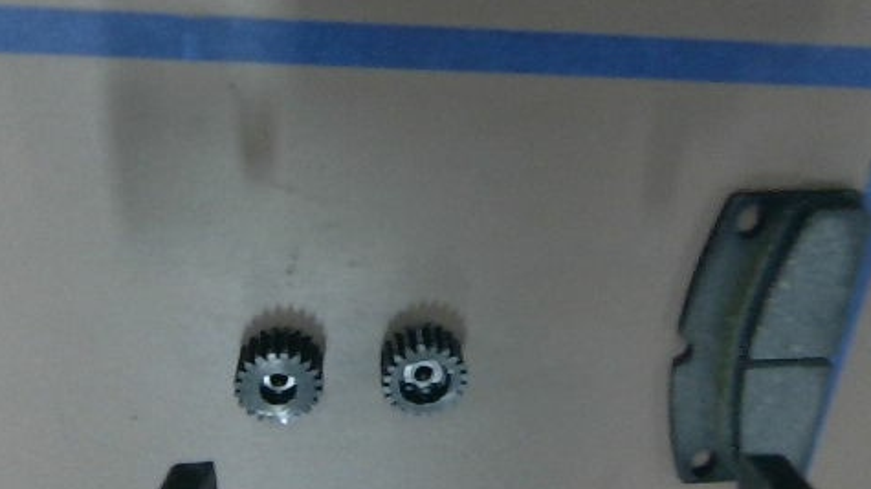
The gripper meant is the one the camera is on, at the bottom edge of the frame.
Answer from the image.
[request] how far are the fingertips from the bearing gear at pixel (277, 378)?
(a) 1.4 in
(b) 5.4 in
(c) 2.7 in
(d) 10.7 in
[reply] c
